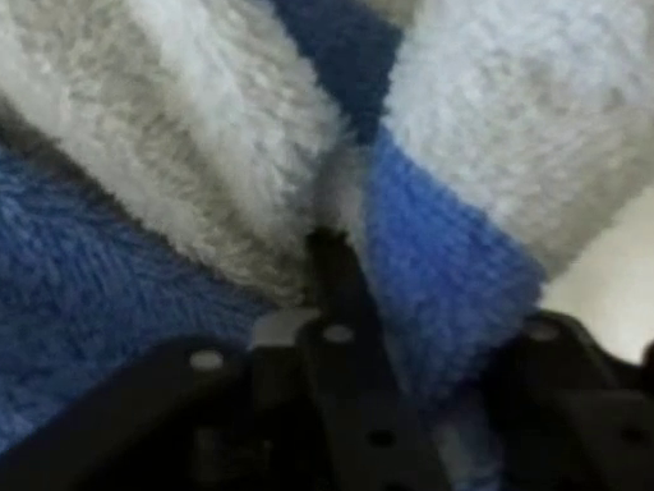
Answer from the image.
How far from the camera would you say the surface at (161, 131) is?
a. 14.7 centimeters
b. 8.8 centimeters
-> a
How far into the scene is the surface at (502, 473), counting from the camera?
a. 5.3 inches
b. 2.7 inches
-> a
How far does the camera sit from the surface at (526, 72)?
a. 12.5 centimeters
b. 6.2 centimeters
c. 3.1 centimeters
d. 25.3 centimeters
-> a
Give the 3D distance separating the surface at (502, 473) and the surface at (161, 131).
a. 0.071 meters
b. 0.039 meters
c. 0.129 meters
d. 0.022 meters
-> a
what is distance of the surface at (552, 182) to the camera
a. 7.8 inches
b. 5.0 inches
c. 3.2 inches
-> b
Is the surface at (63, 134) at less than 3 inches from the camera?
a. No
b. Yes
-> a
